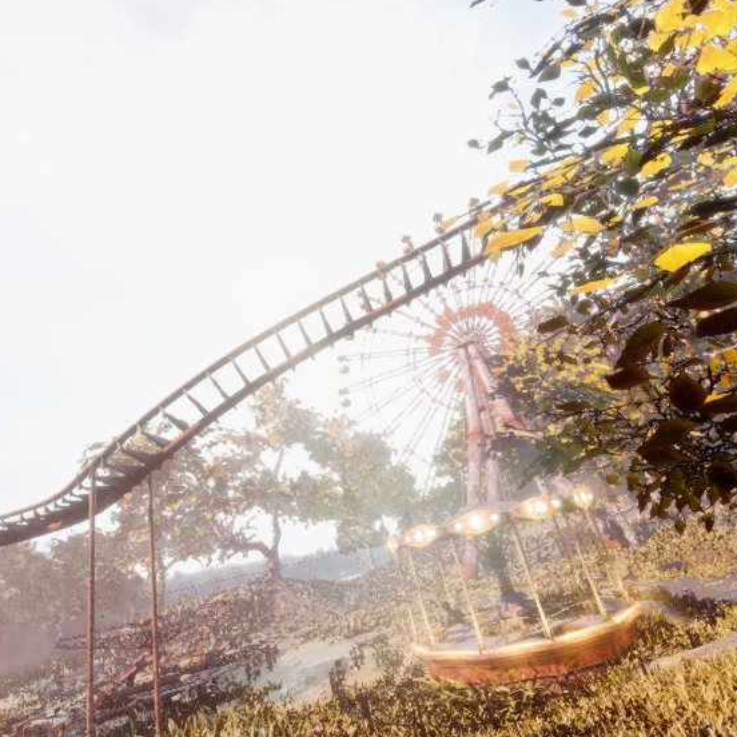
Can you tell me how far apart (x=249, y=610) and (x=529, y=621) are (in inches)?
1730

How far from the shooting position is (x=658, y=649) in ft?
39.2

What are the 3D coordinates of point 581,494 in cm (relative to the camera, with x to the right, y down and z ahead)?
(703, 423, 1434)

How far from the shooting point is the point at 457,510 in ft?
249

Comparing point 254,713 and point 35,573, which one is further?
point 35,573

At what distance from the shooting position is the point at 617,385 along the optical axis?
203 centimetres

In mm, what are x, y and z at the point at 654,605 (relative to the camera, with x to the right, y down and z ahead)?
(10428, 8711, 15726)

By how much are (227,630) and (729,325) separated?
5582 cm

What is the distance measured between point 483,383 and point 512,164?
5353 centimetres

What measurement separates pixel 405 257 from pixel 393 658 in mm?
18420

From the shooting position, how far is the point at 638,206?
3.90 metres

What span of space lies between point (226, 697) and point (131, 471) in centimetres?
1358

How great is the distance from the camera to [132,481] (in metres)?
14.8

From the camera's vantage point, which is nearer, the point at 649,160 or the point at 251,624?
the point at 649,160

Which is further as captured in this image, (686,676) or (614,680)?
(614,680)

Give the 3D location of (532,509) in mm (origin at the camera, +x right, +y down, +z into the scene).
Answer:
(5045, 4414, 13321)

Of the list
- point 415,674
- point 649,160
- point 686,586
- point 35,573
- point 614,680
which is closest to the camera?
point 649,160

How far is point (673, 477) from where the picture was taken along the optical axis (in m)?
3.43

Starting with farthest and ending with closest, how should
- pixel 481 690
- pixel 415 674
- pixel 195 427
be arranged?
pixel 415 674, pixel 195 427, pixel 481 690

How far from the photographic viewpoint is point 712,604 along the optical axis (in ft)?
50.3

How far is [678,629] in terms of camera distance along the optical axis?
518 inches

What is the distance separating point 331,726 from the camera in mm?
13288

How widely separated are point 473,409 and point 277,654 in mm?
34067
